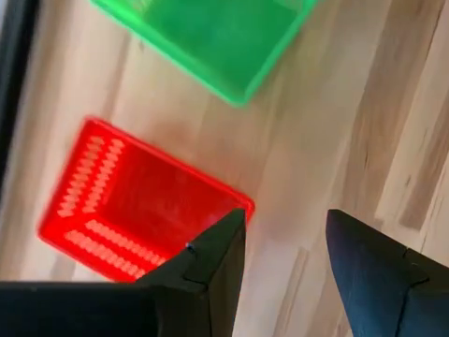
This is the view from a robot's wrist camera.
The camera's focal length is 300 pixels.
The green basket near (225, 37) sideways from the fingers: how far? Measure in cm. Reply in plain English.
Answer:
That's 4.6 centimeters to the left.
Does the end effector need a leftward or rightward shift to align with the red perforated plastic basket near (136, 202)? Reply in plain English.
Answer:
left
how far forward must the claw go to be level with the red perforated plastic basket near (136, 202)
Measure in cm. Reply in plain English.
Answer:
17.1 centimeters in the pointing direction.
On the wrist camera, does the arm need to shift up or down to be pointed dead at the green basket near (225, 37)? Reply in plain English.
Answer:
Up.
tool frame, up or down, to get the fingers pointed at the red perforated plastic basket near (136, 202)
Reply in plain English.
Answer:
Move the gripper down.
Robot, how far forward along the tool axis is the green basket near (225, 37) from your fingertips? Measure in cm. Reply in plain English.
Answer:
Approx. 20.8 centimeters.
